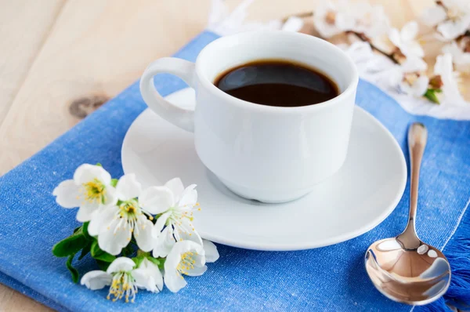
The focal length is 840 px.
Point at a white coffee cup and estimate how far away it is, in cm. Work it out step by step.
Pixel: (262, 129)
Opposite edges: (142, 78), (347, 143)
Span in pixels = √((347 - 142)² + (143 - 78)²) = 215 px
True span ≈ 9.9 cm
Depth = focal length · true span / span in pixels = 840 · 9.9 / 215 = 38.7 cm
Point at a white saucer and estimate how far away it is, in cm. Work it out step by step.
Pixel: (283, 220)
Opposite edges: (124, 168), (396, 201)
Span in pixels = √((396 - 124)² + (201 - 168)²) = 274 px
True span ≈ 13.4 cm
Depth = focal length · true span / span in pixels = 840 · 13.4 / 274 = 41.1 cm
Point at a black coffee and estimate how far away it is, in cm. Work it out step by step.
Pixel: (276, 83)
Opposite edges: (215, 80), (338, 89)
Span in pixels = √((338 - 215)² + (89 - 80)²) = 123 px
True span ≈ 6.1 cm
Depth = focal length · true span / span in pixels = 840 · 6.1 / 123 = 41.7 cm
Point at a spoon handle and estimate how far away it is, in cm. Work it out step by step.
Pixel: (414, 161)
Opposite edges: (408, 248), (417, 122)
Span in pixels = √((417 - 408)² + (248 - 122)²) = 126 px
True span ≈ 7.0 cm
Depth = focal length · true span / span in pixels = 840 · 7.0 / 126 = 46.7 cm
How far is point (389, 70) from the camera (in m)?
0.55
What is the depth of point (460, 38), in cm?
56.6
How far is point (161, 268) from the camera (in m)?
0.37
